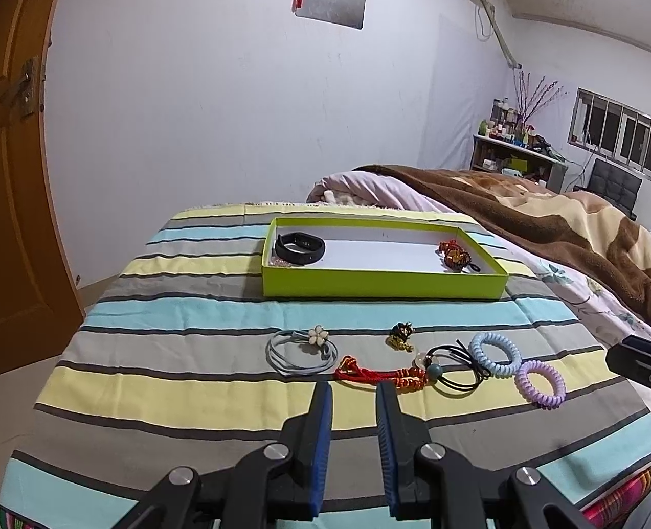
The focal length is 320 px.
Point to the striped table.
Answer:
(153, 393)

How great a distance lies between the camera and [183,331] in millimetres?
259

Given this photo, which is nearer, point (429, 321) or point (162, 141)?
point (429, 321)

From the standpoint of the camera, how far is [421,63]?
161.0cm

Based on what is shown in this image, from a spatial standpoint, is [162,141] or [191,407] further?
[162,141]

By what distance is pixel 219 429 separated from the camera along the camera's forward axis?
17.7 centimetres

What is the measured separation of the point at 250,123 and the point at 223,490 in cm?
142.4

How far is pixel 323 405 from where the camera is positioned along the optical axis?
95 mm

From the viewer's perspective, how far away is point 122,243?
1142 mm

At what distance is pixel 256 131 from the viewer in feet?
4.281

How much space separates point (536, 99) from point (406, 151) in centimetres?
147.1

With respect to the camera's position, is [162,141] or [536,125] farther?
[536,125]

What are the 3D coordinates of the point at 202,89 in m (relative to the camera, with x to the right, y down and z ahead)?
(-0.510, -0.731, 1.077)

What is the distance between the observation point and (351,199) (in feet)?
2.735

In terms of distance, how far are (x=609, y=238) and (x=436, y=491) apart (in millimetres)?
991

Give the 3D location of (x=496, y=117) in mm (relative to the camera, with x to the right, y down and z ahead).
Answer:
(1414, -1329, 2219)

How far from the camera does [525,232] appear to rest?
2.342ft

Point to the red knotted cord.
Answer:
(383, 376)

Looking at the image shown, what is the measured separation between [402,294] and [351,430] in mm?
170
